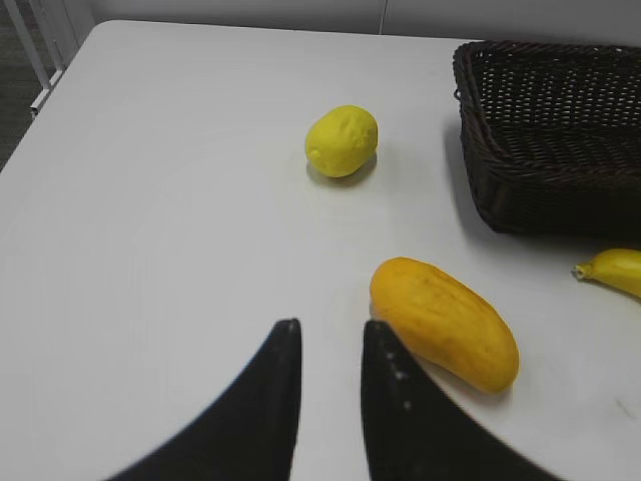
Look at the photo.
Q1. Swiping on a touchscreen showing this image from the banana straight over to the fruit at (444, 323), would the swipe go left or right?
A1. left

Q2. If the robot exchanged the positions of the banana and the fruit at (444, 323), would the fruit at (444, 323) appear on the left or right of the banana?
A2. right

